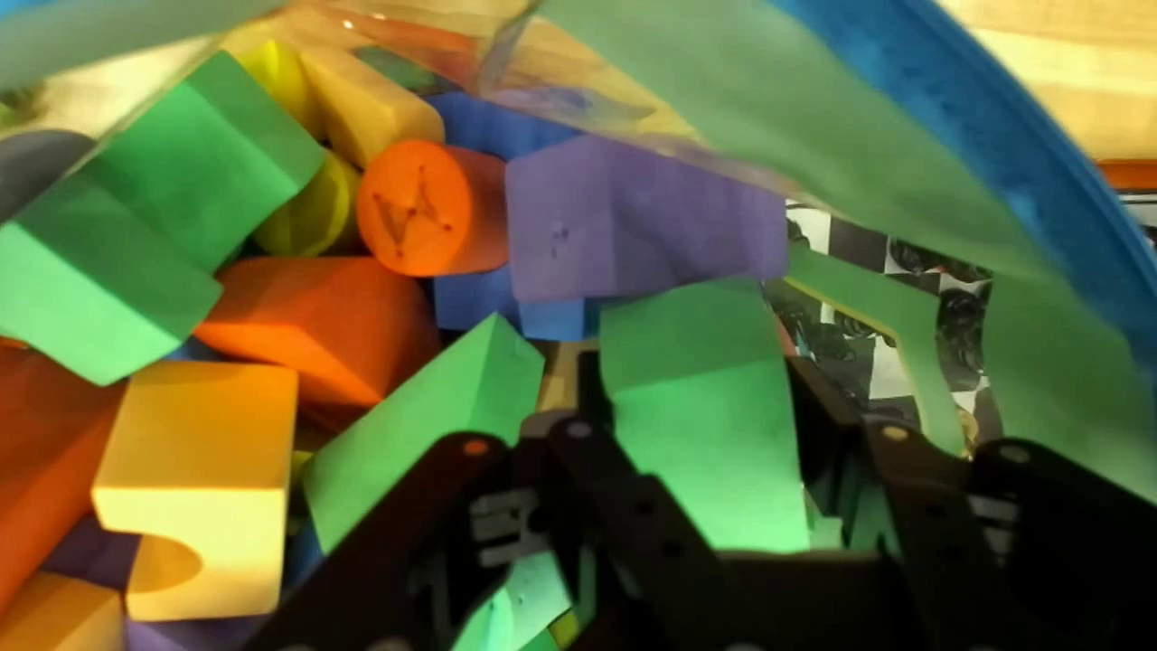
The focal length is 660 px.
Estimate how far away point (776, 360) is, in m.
0.14
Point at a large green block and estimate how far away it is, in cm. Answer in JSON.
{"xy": [472, 391], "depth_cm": 19.1}
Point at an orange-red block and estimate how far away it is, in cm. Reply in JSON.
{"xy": [327, 317], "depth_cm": 18.4}
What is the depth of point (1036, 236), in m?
0.09
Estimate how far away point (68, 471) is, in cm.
19.1
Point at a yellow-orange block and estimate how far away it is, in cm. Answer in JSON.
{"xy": [191, 489], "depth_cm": 16.3}
